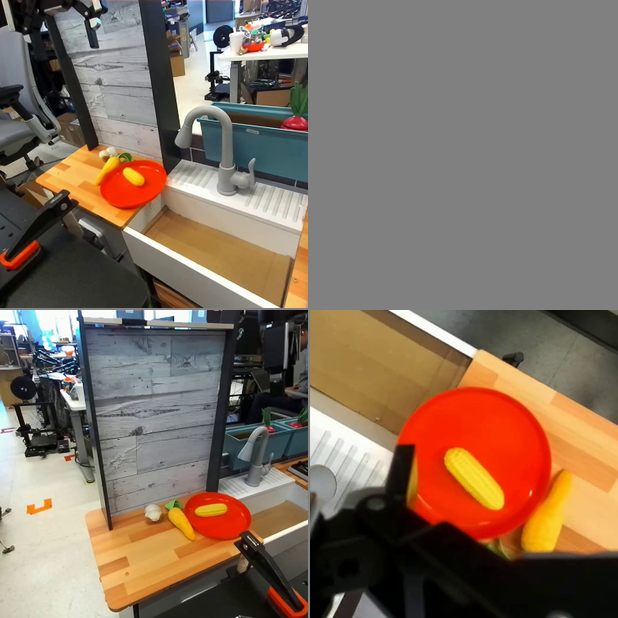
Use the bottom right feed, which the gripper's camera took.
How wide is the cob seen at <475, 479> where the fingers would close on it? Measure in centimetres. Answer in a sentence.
Side to side, the width of the cob seen at <475, 479> is about 3.5 centimetres.
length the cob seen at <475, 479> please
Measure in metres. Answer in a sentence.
The true length of the cob seen at <475, 479>, not its pixel size, is 0.096 metres.
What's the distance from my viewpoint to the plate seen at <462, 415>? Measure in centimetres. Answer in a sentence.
In camera coordinates, the plate seen at <462, 415> has a depth of 52.2 centimetres.
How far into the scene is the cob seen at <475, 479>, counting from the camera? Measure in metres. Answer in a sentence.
The cob seen at <475, 479> has a depth from the camera of 0.514 metres.
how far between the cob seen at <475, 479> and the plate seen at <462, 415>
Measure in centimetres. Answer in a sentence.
The 3D distance between the cob seen at <475, 479> and the plate seen at <462, 415> comes to 7.8 centimetres.
